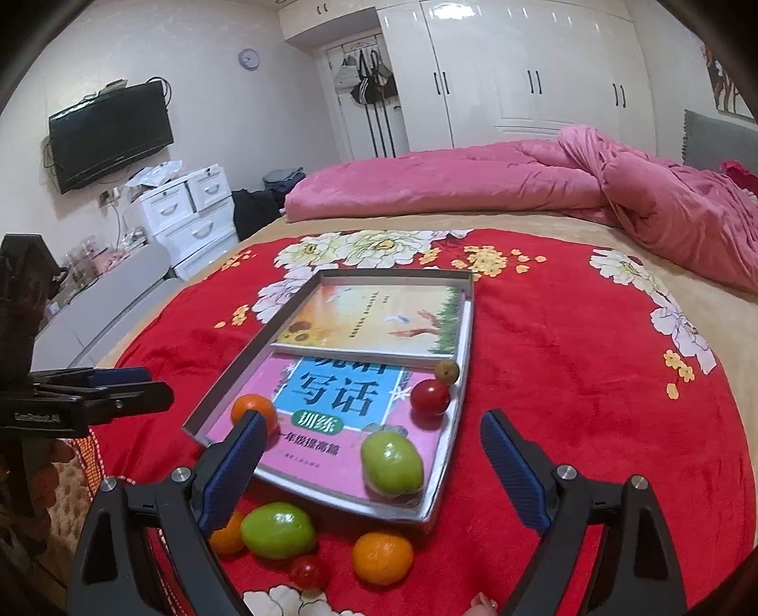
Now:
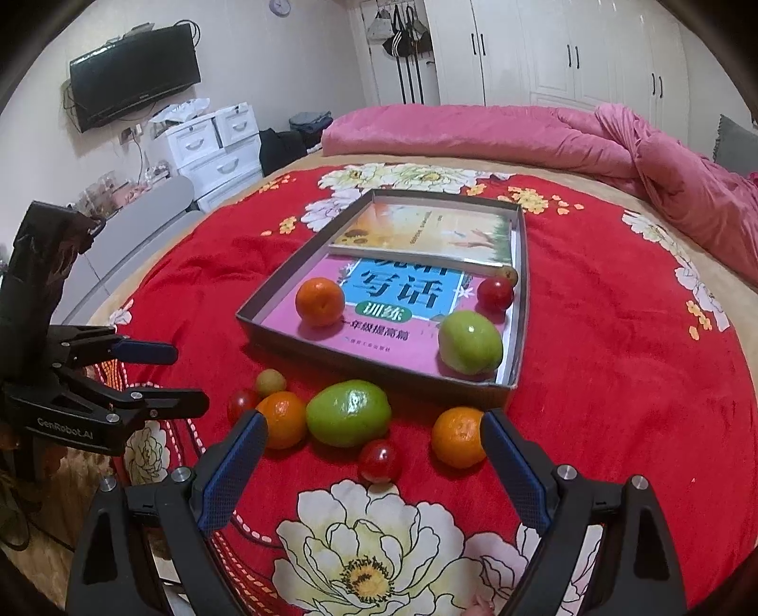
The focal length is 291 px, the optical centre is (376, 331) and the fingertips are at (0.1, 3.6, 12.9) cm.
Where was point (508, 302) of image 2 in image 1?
[443, 405]
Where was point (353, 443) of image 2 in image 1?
[284, 556]
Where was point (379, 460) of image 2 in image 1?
[304, 575]
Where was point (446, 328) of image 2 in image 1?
[363, 453]
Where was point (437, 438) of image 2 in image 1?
[355, 559]
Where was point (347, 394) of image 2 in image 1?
[273, 517]
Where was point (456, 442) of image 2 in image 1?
[368, 567]
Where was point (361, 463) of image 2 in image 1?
[290, 574]
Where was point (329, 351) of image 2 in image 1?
[262, 469]
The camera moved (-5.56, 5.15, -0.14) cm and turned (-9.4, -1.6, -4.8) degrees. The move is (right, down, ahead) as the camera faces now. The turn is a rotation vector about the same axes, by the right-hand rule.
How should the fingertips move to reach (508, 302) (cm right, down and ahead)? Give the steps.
Same point in image 1: (443, 405)
Lens distortion: too large to triangulate
Depth ~ 22.3 cm
Right of the camera ~ 10.9 cm
Down from the camera ~ -2.4 cm
Offset = (right, down, depth) - fingertips = (10.9, -2.4, 22.3) - (0.1, 3.6, 12.9) = (10.8, -6.0, 9.4) cm
Between the fingers? no
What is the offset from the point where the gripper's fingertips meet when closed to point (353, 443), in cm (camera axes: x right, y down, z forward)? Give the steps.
Same point in image 1: (284, 556)
Lens distortion: too large to triangulate
Depth ~ 16.9 cm
Right of the camera ~ -1.4 cm
Down from the camera ~ 6.9 cm
Offset = (right, down, depth) - fingertips = (-1.4, 6.9, 16.9) - (0.1, 3.6, 12.9) = (-1.5, 3.3, 4.0) cm
Between the fingers? no
